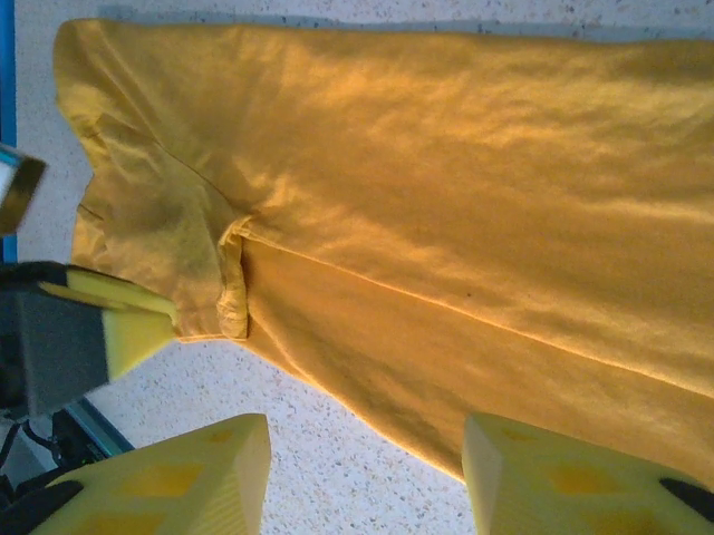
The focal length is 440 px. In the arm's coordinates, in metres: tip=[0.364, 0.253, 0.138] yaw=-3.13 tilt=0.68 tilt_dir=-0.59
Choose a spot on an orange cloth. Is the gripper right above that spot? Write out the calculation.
Orange cloth: at (447, 227)
Where the gripper would land: (514, 329)
Offset right in the picture ≈ -0.031 m
Offset up in the picture ≈ 0.044 m
Picture right, in the arm's axes = (cos(yaw), sin(yaw)) = (cos(-3.13), sin(-3.13)) = (-1.000, -0.012)
Picture up, in the arm's axes = (-sin(yaw), cos(yaw)) = (0.012, -1.000)
Move = offset right * picture right + offset up * picture up = -0.031 * (-1.000, -0.012) + 0.044 * (0.012, -1.000) = (0.032, -0.044) m
Goal = tip + move = (0.364, 0.253) + (0.032, -0.044) = (0.396, 0.209) m
Length of the move = sqrt(0.032^2 + (-0.044)^2) = 0.054 m
Lined up (within 0.02 m)? 0.054 >= 0.02, so no
